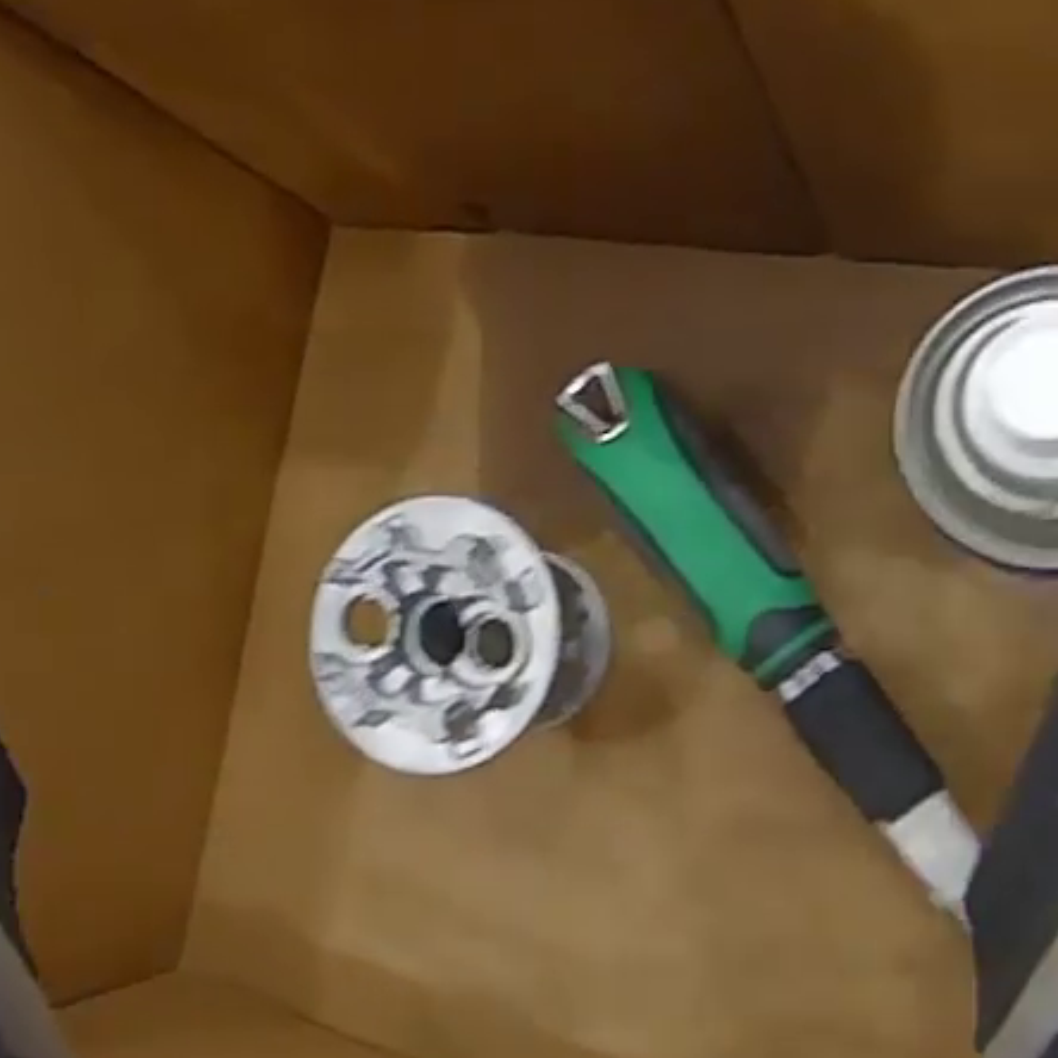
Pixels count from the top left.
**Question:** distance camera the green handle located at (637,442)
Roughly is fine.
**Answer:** Around 10 inches.

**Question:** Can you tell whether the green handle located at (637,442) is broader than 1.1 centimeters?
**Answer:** Yes.

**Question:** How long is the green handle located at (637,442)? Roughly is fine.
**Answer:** Around 3 inches.

